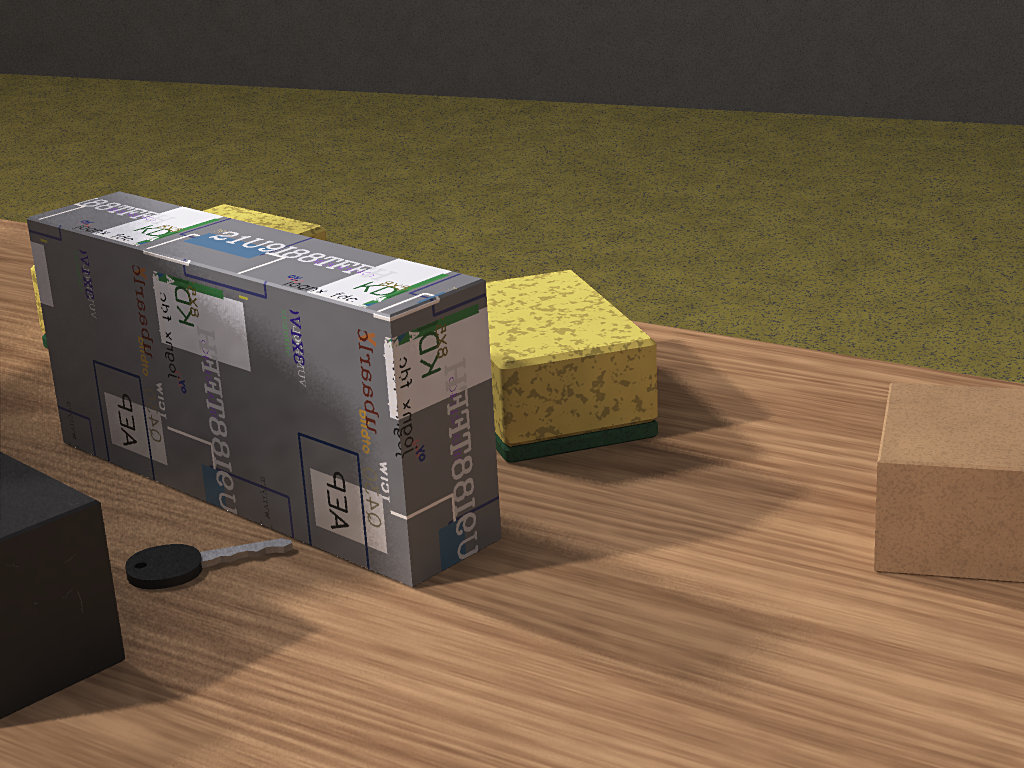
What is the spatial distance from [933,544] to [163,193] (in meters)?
2.94

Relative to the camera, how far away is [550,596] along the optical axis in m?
0.52

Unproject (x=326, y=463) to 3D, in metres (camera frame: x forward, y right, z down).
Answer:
(0.536, -0.059, 0.025)

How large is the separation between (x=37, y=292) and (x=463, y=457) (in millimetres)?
287

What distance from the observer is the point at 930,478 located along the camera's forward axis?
19.82 inches

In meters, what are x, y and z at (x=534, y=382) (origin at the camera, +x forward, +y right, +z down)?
(0.600, 0.008, -0.001)

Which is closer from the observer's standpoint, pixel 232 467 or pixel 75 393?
pixel 232 467

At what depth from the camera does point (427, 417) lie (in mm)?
514

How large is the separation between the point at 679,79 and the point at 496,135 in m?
0.44

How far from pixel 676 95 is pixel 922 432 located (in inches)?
129.98

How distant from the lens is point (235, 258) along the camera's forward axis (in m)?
0.55

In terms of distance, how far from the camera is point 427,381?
1.673 feet

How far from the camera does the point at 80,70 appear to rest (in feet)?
14.54

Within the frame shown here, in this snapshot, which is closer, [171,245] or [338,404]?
[338,404]

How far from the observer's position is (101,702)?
0.47 metres

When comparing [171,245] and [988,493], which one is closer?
[988,493]

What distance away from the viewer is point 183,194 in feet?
10.81
